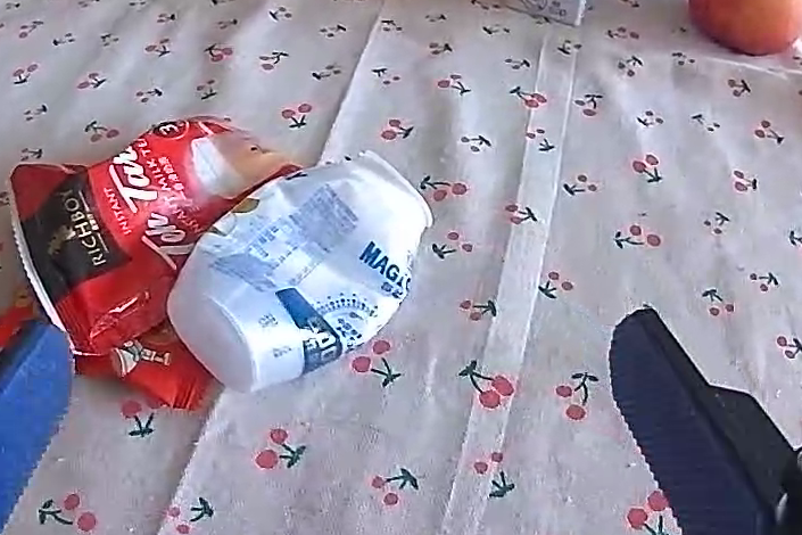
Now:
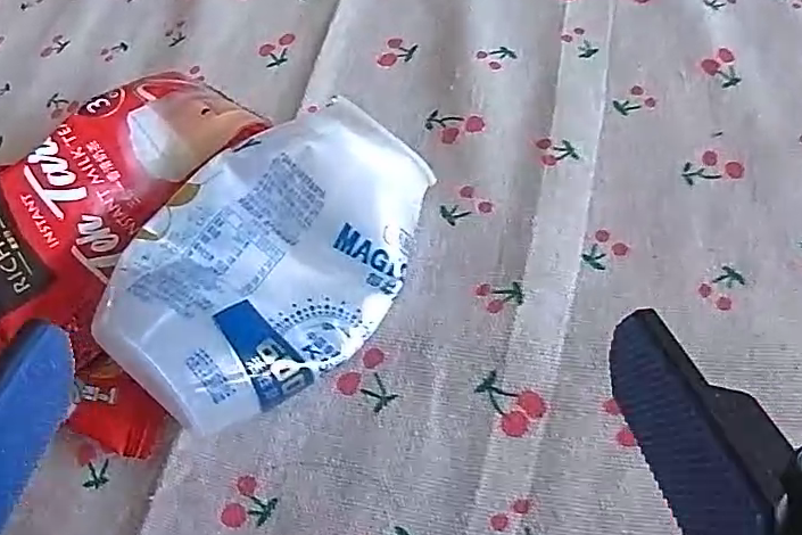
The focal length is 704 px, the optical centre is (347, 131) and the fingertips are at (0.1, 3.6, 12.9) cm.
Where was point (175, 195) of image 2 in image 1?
[237, 205]
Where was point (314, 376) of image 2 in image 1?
[342, 351]
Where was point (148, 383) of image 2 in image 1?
[205, 346]
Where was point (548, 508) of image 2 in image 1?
[517, 458]
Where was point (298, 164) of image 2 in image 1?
[338, 194]
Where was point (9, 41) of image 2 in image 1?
[44, 70]
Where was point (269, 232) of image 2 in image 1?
[312, 242]
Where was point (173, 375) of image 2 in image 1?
[249, 330]
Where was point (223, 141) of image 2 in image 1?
[269, 173]
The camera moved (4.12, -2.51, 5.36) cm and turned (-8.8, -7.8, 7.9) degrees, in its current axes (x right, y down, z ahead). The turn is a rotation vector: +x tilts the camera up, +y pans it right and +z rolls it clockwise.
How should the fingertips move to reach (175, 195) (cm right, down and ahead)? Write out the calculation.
Match in image 1: (237, 205)
Lens distortion: small
With the camera's turn undone = (237, 205) rotated by (8.8, 7.8, -7.9) degrees = (338, 104)
Parallax in x = 338 - 175 = 163 px
Pixels from centre = 338 - 347 = -9 px
Depth = (focal length · move right - pixels from centre · move ahead) / parallax = (704 · 4.12 - (-9) · 5.36) / 163 = (2900.48 - (-48.24)) / 163 = 2948.72 / 163 = 18.1 cm
Right of the camera = (x - centre x) · depth / focal length = (175 - 347) · 18.1 / 704 = -4.4 cm
Down from the camera = (y - centre y) · depth / focal length = (195 - 131) · 18.1 / 704 = 1.6 cm
From the fingertips = (right, down, depth) - fingertips = (-4.4, 1.6, 18.1) - (0.1, 3.6, 12.9) = (-4.5, -2.0, 5.2) cm
Between the fingers? no
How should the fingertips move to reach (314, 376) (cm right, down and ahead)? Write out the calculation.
Match in image 1: (342, 351)
Lens distortion: small
With the camera's turn undone = (342, 351) rotated by (8.8, 7.8, -7.9) degrees = (459, 231)
Parallax in x = 459 - 314 = 145 px
Pixels from centre = 459 - 347 = 112 px
Depth = (focal length · move right - pixels from centre · move ahead) / parallax = (704 · 4.12 - 112 · 5.36) / 145 = (2900.48 - 600.32) / 145 = 2300.16 / 145 = 15.9 cm
Right of the camera ≈ -0.8 cm
Down from the camera ≈ 5.8 cm
From the fingertips = (right, down, depth) - fingertips = (-0.8, 5.8, 15.9) - (0.1, 3.6, 12.9) = (-0.9, 2.2, 3.0) cm
Between the fingers? no
